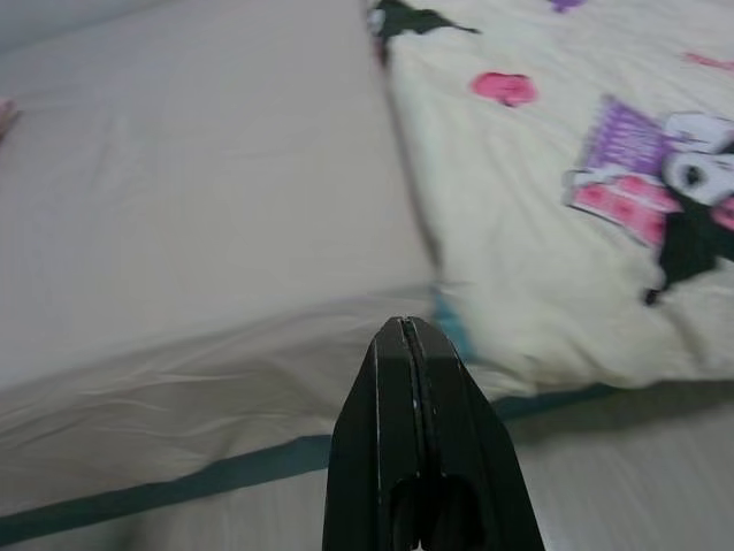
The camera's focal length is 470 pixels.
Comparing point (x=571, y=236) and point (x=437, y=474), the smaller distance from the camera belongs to point (x=437, y=474).
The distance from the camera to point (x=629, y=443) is 83 centimeters.
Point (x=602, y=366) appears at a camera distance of 47 centimeters.
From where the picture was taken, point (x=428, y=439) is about 7 centimeters away.
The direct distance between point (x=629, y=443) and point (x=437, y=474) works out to 93 centimeters.
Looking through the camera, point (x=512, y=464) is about 7 centimeters away.
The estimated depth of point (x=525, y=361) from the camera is 46 centimeters.
